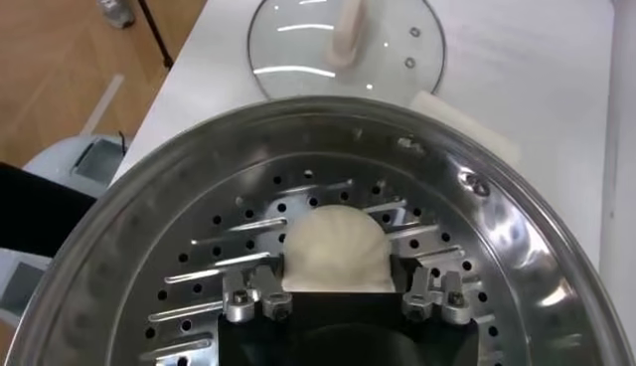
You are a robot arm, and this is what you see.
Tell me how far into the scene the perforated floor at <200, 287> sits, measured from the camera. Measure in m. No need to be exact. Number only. 0.24
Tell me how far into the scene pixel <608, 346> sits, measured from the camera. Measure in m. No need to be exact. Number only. 0.16
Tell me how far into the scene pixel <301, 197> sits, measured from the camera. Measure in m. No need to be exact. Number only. 0.25
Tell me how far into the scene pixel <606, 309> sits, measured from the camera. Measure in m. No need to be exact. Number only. 0.16
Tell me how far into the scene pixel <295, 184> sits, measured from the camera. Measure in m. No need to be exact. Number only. 0.26
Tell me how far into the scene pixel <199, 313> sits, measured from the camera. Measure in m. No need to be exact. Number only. 0.23
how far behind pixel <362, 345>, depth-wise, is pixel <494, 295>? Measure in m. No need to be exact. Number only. 0.09
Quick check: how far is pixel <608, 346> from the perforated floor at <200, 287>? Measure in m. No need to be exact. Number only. 0.24
